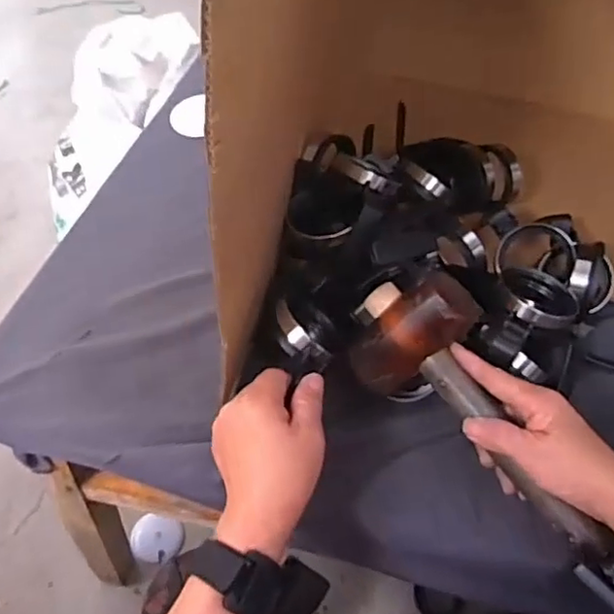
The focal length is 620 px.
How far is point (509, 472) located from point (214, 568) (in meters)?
0.228

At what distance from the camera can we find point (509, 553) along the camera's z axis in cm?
45.3

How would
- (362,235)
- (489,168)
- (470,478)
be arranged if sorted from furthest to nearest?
(489,168) > (362,235) > (470,478)

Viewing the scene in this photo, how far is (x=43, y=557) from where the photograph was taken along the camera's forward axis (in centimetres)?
89.8

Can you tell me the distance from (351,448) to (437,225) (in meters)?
0.215

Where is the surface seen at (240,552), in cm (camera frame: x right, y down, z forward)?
(-4.0, 14.9, 37.4)

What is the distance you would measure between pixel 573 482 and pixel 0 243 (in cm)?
124.7

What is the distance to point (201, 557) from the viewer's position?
0.380 m

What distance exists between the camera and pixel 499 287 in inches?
20.32

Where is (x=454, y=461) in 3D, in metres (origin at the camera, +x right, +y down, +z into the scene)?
(0.114, 0.120, 0.477)

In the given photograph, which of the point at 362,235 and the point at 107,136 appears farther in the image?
the point at 107,136

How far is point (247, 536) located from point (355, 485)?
0.438ft

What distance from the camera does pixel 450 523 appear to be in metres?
0.462

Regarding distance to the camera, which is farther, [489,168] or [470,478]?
[489,168]

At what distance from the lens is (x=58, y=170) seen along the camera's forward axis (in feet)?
3.661

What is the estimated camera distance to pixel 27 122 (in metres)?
1.544

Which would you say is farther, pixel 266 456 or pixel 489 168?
pixel 489 168

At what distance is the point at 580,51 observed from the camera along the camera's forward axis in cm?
96.5

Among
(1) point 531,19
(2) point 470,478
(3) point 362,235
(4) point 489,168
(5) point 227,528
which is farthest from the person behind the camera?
(1) point 531,19

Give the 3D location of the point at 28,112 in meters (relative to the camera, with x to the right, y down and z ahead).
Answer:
(-0.713, -0.499, 1.582)

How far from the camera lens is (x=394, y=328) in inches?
18.57

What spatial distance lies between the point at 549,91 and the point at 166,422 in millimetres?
883
